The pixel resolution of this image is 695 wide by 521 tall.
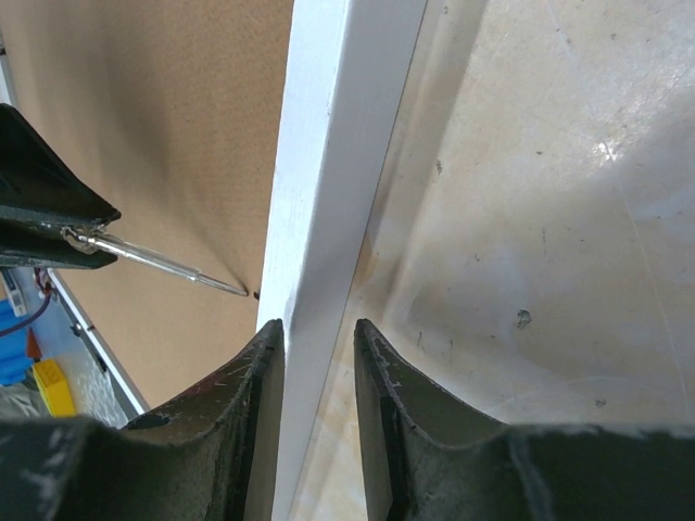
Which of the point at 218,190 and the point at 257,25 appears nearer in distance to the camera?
the point at 257,25

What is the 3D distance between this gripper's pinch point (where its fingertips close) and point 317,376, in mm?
46

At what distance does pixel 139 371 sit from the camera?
0.338 m

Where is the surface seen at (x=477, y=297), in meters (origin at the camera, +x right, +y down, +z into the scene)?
(0.035, 0.010, 0.128)

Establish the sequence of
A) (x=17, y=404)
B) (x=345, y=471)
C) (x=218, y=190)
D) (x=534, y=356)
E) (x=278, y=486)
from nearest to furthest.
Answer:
(x=534, y=356) → (x=218, y=190) → (x=345, y=471) → (x=278, y=486) → (x=17, y=404)

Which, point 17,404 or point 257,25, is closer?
point 257,25

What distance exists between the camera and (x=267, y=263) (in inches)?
5.91

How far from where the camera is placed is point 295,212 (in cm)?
13.1

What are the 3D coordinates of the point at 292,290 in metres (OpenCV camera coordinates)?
(-0.017, 0.009, 0.145)

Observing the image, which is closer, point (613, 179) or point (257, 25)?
point (613, 179)

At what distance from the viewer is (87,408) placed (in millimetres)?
686

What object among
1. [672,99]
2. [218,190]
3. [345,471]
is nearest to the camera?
[672,99]

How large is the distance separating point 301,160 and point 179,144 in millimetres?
86

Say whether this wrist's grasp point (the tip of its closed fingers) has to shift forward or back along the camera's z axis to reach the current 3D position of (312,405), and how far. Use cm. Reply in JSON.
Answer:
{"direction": "forward", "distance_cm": 5.3}

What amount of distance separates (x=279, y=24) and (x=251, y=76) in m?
0.019

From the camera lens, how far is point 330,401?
0.653 feet

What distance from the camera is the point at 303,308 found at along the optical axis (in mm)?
152

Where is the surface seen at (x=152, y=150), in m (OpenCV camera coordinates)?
(-0.087, -0.049, 0.206)

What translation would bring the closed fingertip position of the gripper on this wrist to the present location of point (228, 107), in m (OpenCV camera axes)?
(-0.030, -0.071, 0.003)

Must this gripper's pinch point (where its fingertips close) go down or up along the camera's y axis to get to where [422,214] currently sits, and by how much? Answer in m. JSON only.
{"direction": "up", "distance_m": 0.034}

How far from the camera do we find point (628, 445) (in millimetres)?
34

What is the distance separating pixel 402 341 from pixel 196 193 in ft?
0.331

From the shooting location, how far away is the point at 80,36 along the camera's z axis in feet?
0.750

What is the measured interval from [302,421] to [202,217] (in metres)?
0.098

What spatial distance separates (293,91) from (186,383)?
0.691 ft

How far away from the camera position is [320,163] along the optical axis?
118 millimetres

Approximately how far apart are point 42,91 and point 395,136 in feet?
0.955
